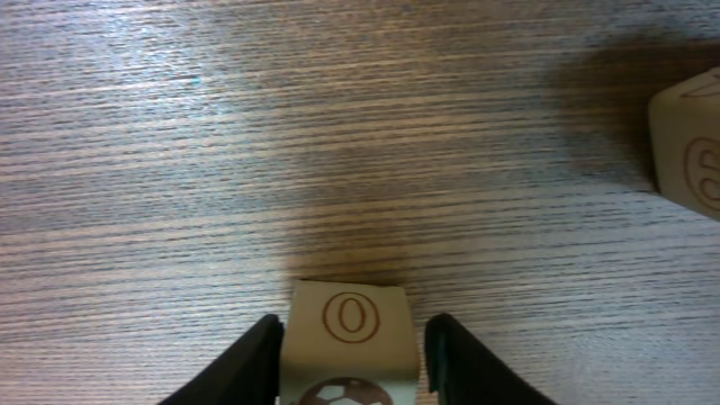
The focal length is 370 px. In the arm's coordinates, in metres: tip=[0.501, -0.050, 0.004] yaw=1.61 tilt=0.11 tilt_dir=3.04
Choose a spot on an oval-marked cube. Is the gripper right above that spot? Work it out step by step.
Oval-marked cube: pixel (686, 106)
Going straight down, the gripper lands at: (358, 332)
Gap right in the image ≈ 0.070 m
Gap up in the image ≈ 0.058 m
Image right, in the arm's axes = (cos(yaw), sin(yaw)) = (cos(1.61), sin(1.61)) = (-0.039, 0.999)
Image up, in the arm's axes = (-sin(yaw), cos(yaw)) = (-0.999, -0.039)
Move = gap right × image right + gap up × image up = 0.070 × (-0.039, 0.999) + 0.058 × (-0.999, -0.039) = (-0.061, 0.068) m
Goal = tip + move = (0.501, -0.050) + (-0.061, 0.068) = (0.440, 0.018) m
Distance to move = √((-0.061)² + 0.068²) = 0.091 m
Lined up (within 0.02 m)? 0.091 ≥ 0.02, so no
